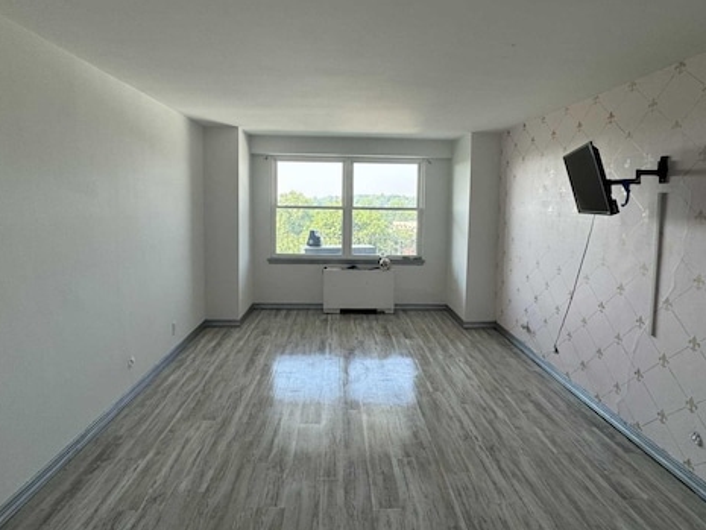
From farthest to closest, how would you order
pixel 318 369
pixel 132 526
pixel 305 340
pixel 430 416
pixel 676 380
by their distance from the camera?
pixel 305 340 → pixel 318 369 → pixel 430 416 → pixel 676 380 → pixel 132 526

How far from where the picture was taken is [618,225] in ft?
9.86

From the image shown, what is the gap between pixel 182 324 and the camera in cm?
450

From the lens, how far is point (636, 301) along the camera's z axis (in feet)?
9.35

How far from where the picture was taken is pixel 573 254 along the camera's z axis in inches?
142

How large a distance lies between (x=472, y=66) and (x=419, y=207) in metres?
3.72

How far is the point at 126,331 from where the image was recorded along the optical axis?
3280mm

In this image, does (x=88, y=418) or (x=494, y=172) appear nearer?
(x=88, y=418)

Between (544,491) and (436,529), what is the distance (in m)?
0.69

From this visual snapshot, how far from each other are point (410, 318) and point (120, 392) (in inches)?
142

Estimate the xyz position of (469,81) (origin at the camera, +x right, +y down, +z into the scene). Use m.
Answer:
(0.79, -1.24, 2.78)

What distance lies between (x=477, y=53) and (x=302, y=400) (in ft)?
8.94

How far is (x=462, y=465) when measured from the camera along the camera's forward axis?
8.73 ft

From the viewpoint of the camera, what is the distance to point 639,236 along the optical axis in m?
2.80

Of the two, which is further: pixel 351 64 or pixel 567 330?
pixel 567 330

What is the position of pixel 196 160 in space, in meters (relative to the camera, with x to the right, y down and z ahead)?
(-1.76, -1.19, 4.74)

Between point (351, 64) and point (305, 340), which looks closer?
point (351, 64)

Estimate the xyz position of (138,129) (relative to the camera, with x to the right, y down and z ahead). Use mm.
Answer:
(-1690, -1078, 3308)

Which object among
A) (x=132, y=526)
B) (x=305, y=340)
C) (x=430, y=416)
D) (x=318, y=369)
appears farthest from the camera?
(x=305, y=340)

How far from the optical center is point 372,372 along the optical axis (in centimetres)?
403

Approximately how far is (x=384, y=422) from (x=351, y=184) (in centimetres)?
369

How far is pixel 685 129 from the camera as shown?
241 centimetres

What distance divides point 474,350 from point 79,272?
145 inches
